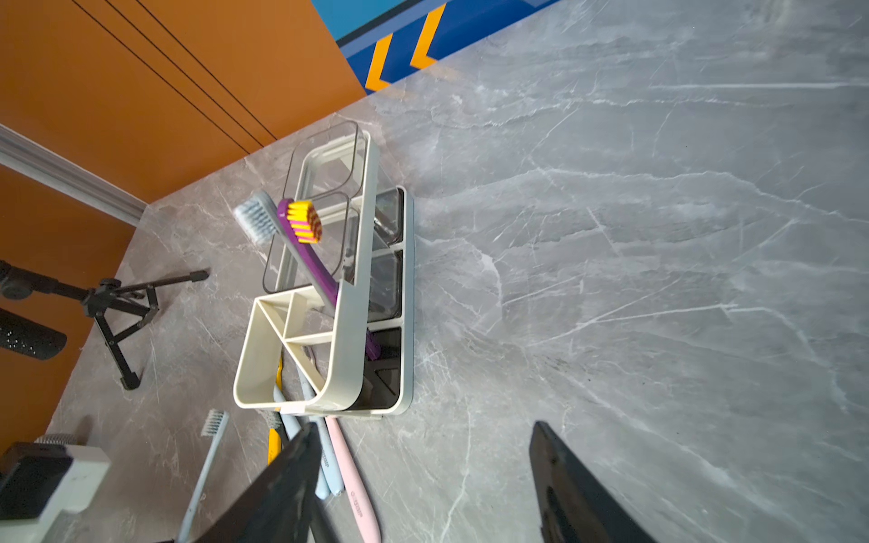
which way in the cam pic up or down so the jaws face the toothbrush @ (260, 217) Up.
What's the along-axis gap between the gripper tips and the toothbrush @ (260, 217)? 7.5 centimetres.
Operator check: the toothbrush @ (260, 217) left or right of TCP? Left.
